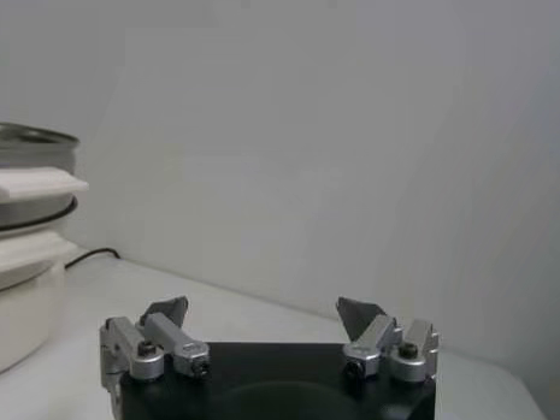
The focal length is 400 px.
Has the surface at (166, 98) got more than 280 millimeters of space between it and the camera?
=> yep
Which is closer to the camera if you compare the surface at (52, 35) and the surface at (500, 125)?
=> the surface at (500, 125)
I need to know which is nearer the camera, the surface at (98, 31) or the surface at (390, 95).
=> the surface at (390, 95)
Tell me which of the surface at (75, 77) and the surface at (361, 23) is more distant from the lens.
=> the surface at (75, 77)
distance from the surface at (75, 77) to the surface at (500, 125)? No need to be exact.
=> 664 millimeters
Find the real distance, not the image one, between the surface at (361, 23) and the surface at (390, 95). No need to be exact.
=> 104 millimeters
